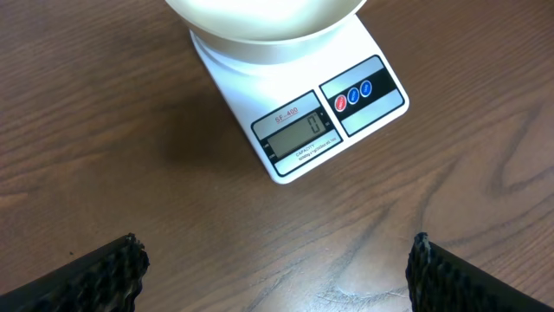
1. i want the white scale @ x=310, y=103 where the display @ x=306, y=129 is. how far left/right, up/down and forward/back in camera terms?
0.3 centimeters left, 2.4 centimeters down, 0.2 centimeters back.
2. Would the robot find the display too wide for its fingers, which open to 4 centimeters?
No.
